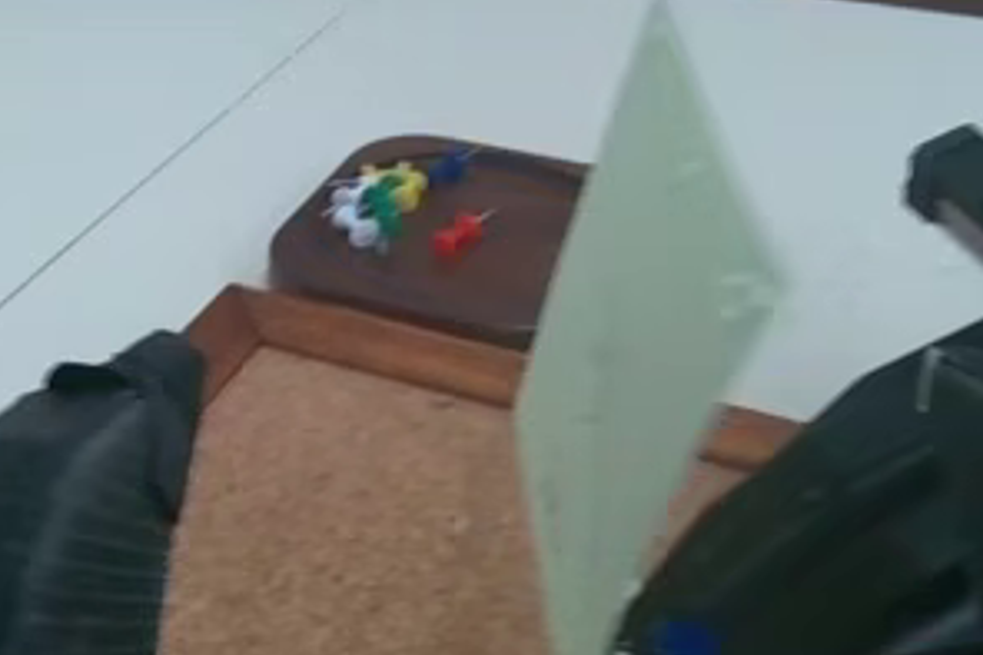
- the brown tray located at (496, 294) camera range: 31.8 centimetres.
